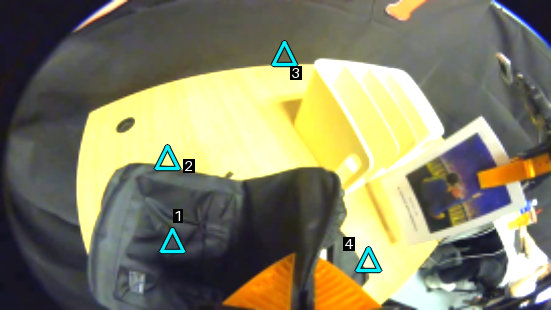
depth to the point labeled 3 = 23.2 inches
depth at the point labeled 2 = 14.3 inches
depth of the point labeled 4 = 11.9 inches
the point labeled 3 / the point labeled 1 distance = 25.9 inches
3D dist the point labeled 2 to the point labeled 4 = 18.3 inches
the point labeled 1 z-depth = 10.1 inches
